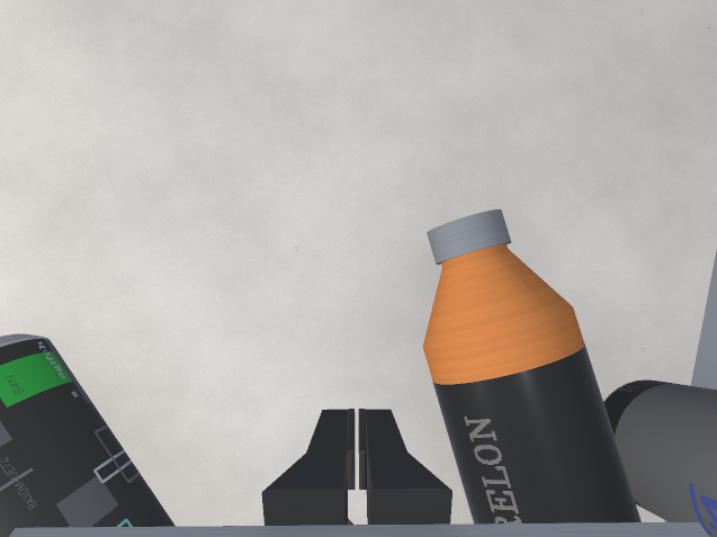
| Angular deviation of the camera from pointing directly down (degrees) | 8 |
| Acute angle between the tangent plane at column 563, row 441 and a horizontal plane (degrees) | 2 |
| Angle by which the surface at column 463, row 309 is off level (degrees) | 50 |
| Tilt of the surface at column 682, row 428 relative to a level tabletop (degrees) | 90 |
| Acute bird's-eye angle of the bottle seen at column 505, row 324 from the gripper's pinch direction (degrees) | 75 |
